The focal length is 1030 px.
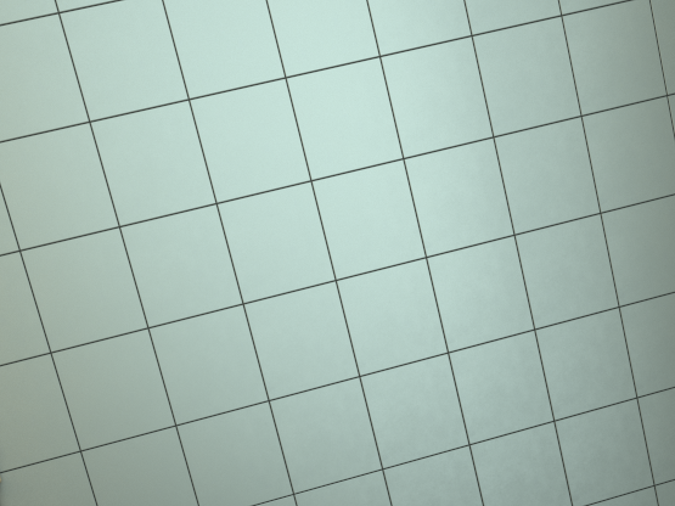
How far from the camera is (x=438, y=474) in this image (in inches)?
141

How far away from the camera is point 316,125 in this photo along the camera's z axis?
371 centimetres

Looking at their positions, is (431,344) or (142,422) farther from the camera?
(431,344)

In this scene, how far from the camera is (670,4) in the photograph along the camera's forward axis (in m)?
4.05

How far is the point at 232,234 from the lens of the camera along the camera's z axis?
141 inches

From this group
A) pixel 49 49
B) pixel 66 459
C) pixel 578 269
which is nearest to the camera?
pixel 66 459

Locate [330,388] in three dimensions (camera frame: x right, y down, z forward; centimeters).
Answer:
(-2, 44, 356)

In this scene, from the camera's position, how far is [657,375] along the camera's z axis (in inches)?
150

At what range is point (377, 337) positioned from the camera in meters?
3.62

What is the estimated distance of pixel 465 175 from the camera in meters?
3.79

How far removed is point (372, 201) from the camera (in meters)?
3.71

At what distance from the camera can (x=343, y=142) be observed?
3719mm

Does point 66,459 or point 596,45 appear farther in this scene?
point 596,45

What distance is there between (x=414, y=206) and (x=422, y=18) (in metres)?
0.58

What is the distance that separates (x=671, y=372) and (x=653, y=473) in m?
0.36

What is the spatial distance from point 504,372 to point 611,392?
0.41m

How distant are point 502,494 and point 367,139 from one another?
127 centimetres

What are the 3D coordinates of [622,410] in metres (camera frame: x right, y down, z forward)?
(1.02, 0.54, 3.77)

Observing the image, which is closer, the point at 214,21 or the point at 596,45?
the point at 214,21

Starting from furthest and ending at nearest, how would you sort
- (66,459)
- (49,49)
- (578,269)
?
(578,269)
(49,49)
(66,459)

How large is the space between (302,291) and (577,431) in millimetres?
1091

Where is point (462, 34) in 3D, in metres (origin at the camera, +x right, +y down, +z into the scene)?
(0.41, -0.67, 3.87)

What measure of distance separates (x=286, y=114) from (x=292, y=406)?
3.04 ft
